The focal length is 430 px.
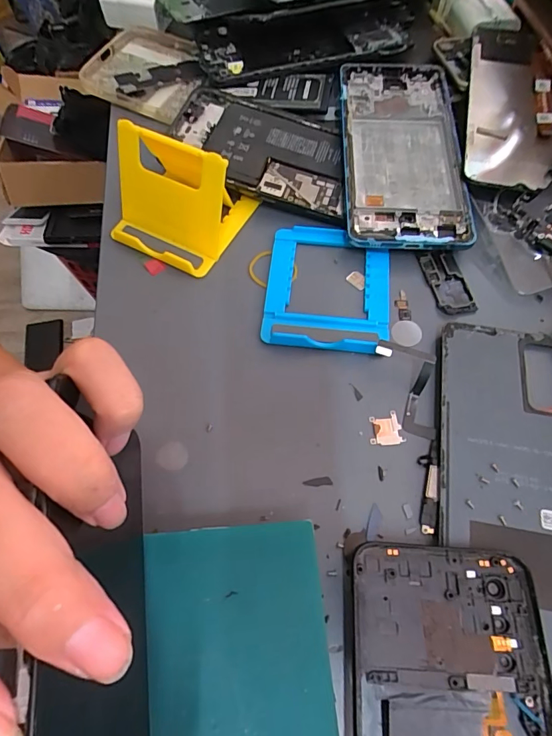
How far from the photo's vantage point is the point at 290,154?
285mm

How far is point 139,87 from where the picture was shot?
1.066 feet

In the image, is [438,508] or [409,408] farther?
[409,408]

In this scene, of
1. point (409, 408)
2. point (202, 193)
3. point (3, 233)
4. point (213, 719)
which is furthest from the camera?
point (3, 233)

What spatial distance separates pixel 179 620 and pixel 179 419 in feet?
0.300

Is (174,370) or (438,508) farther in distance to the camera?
(174,370)

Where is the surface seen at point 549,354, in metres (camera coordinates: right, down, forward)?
(0.147, -0.007, 0.232)

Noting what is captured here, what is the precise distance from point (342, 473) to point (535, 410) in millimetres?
102

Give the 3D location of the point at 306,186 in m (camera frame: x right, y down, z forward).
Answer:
(0.019, -0.116, 0.277)

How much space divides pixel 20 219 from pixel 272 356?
2.249ft

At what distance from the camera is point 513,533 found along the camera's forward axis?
191mm

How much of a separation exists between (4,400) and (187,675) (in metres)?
0.122

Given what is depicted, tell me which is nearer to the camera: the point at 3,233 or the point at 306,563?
the point at 306,563

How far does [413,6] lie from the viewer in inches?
13.41

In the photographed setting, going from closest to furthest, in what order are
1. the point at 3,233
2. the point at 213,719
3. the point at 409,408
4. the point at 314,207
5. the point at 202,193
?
1. the point at 213,719
2. the point at 409,408
3. the point at 202,193
4. the point at 314,207
5. the point at 3,233

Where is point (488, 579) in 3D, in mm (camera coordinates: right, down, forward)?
(89, 89, 181)

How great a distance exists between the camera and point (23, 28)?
5.617ft

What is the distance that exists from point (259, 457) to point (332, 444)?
37 mm

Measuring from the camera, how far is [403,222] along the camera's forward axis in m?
0.260

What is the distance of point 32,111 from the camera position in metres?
0.787

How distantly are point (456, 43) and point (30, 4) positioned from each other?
200.6 centimetres

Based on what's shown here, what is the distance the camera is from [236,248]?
0.887 ft

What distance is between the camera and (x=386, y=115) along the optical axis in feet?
0.977
